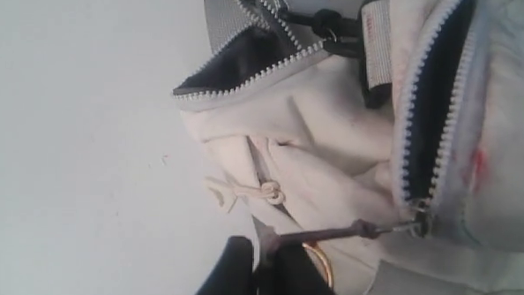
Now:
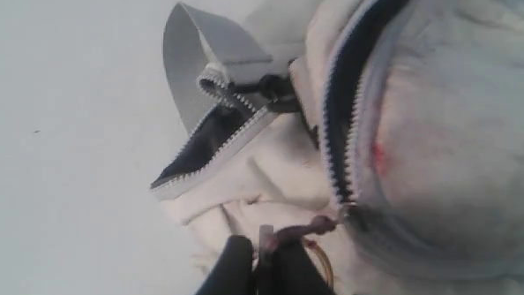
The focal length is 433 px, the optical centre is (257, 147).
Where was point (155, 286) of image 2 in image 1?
out of view
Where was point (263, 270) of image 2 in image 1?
on the gripper
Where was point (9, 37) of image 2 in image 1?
out of view
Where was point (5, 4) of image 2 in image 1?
out of view
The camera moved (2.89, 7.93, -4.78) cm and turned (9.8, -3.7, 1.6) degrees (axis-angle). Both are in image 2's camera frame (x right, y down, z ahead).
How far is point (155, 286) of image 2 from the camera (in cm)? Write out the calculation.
Same point in image 1: out of view, so can't triangulate
Estimated depth ≈ 30.7 cm
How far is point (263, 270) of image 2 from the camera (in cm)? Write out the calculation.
Same point in image 1: it moves with the camera, so can't triangulate
Estimated depth ≈ 9.8 cm
